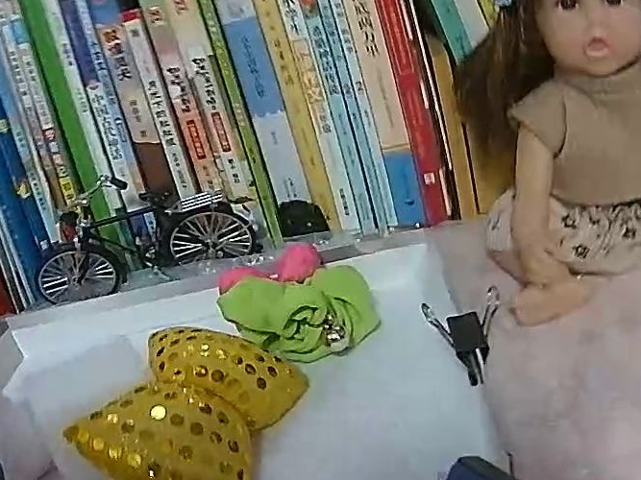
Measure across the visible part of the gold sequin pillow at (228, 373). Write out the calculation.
Actual span ≈ 7.9 cm
Endpoints: (154, 334), (292, 407)
Span in the image = √((292 − 154)² + (407 − 334)²) = 156 px
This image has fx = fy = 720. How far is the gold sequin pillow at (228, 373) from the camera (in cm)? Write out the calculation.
Distance = focal length × actual span / span in the image = 720 × 7.9 / 156 = 36.5 cm
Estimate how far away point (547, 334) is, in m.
0.36
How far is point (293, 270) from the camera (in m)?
0.42
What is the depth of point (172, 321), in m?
0.48
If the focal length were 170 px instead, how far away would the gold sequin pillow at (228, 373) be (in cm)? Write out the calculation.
Distance = focal length × actual span / span in the image = 170 × 7.9 / 156 = 8.6 cm
